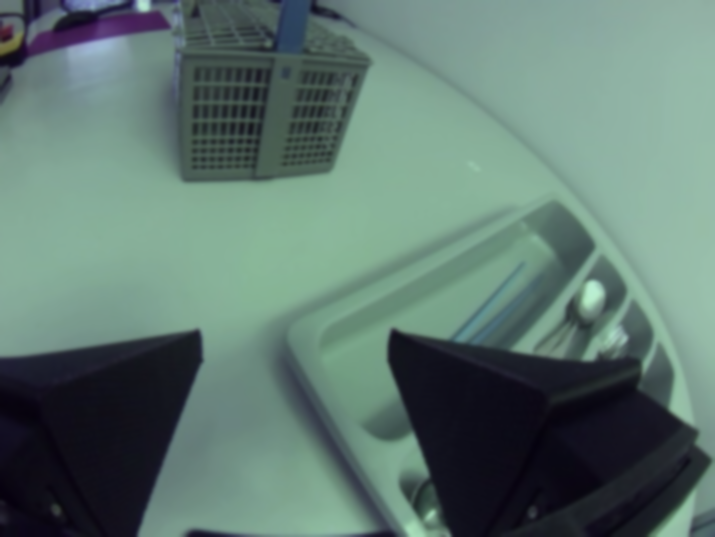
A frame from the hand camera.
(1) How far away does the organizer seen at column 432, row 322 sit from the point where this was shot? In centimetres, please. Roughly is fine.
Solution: About 25 cm.
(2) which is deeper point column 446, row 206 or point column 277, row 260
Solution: Point column 446, row 206.
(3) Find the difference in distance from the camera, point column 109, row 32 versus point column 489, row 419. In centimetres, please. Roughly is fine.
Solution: About 38 cm.
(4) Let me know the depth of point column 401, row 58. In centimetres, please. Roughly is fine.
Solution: About 72 cm.
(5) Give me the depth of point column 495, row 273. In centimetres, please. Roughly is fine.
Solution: About 31 cm.
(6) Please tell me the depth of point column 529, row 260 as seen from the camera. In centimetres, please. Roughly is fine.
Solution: About 34 cm.
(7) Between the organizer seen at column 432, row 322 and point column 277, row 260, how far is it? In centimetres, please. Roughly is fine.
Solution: About 12 cm.
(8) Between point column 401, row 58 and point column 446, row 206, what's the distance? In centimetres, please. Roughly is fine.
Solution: About 58 cm.
